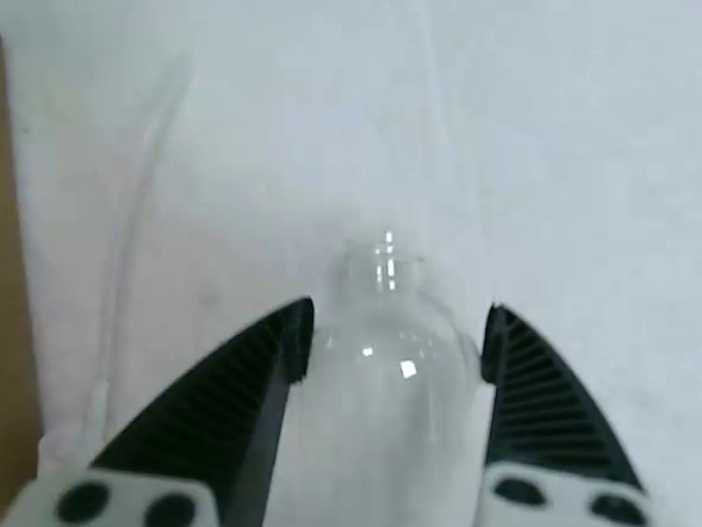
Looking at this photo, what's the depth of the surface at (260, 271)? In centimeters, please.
17.1 centimetres
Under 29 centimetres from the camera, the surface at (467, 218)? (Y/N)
Y
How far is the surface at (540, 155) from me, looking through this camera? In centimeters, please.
16.8 centimetres
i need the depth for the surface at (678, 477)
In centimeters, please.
16.6 centimetres
